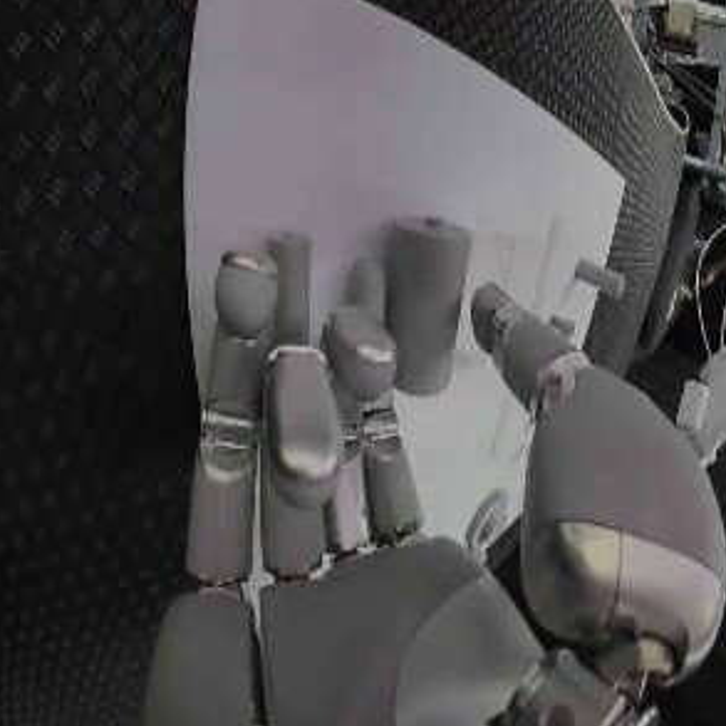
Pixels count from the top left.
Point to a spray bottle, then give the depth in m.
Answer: No spray bottle in view.
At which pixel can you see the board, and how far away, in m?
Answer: 315,102, 0.102 m
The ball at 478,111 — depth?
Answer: No ball visible.
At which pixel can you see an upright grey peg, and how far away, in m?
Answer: 427,298, 0.129 m
